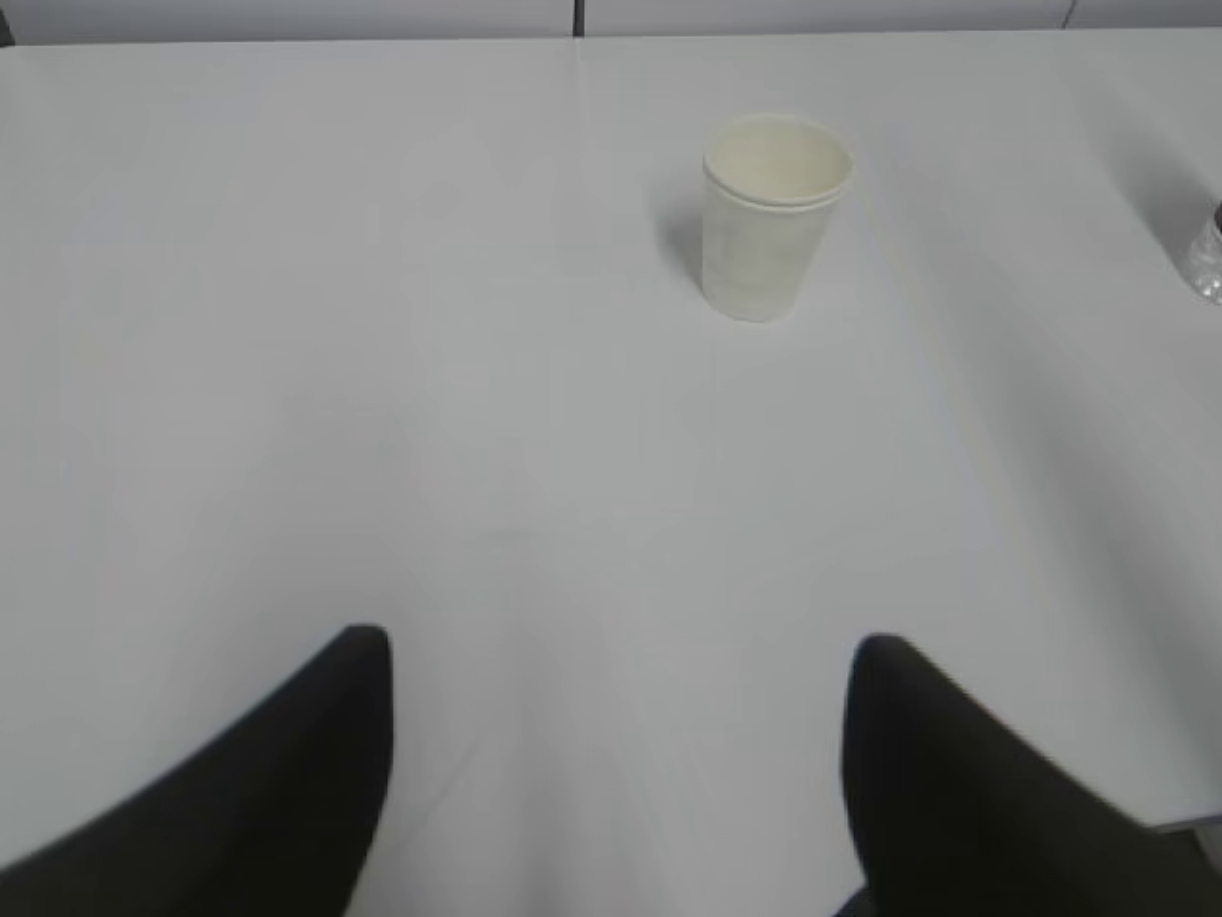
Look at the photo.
Suppose someone exchanges the positions of the cup and the bottle @ (1203, 266); where would the bottle @ (1203, 266) sit relative to the cup in the photo, right or left? -> left
If the arm on the image's left takes whichever of the two is further left, which does it take, the cup or the bottle @ (1203, 266)? -> the cup
